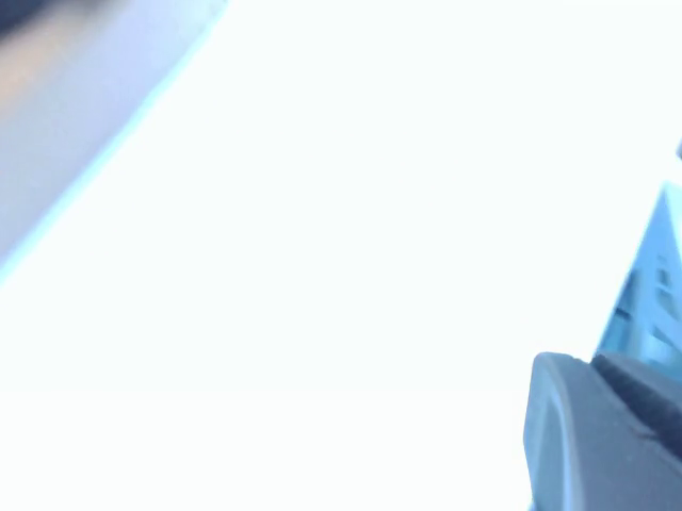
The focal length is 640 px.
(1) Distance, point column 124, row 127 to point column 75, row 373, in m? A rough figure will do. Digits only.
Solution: 0.17
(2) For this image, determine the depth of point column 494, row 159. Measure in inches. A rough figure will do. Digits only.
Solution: 19
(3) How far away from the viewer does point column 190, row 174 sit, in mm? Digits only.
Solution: 446
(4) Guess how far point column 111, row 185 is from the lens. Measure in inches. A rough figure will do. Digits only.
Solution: 17
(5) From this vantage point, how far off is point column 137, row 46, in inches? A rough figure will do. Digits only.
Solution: 19
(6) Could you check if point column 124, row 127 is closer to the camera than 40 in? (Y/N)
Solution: Y
